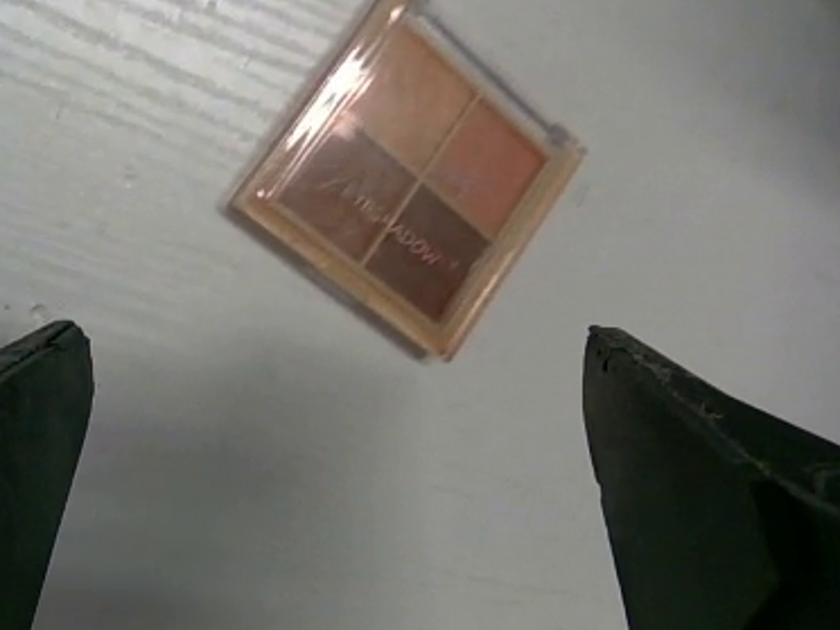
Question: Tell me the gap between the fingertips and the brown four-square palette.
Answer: 0.078 metres

